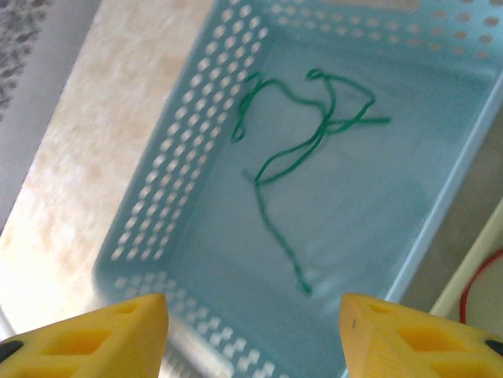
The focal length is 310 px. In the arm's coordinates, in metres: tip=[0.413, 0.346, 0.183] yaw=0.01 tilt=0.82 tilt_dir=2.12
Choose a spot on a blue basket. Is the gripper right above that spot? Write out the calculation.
Blue basket: at (358, 212)
Where the gripper would land: (358, 281)
Error right in the image ≈ 0.005 m
Error up in the image ≈ 0.052 m
Image right, in the arm's axes = (cos(yaw), sin(yaw)) = (cos(0.01), sin(0.01)) = (1.000, 0.010)
Image up, in the arm's axes = (-sin(yaw), cos(yaw)) = (-0.010, 1.000)
Move = error right × image right + error up × image up = 0.005 × (1.000, 0.010) + 0.052 × (-0.010, 1.000) = (0.004, 0.052) m
New position = tip + move = (0.413, 0.346) + (0.004, 0.052) = (0.417, 0.398) m
Distance to move = √(0.004² + 0.052²) = 0.052 m
Lined up (within 0.02 m)? 0.052 ≥ 0.02, so no
